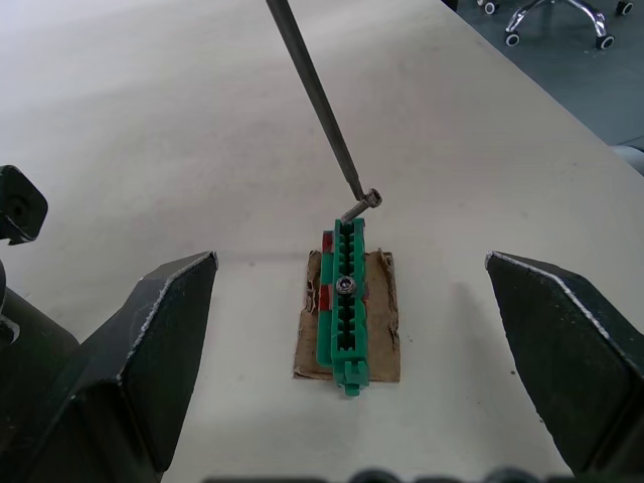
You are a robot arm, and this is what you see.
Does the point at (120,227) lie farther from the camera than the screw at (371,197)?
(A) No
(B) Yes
B
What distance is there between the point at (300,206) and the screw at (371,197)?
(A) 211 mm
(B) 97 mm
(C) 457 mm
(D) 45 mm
D
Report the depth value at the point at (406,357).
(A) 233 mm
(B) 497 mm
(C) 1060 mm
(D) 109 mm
D
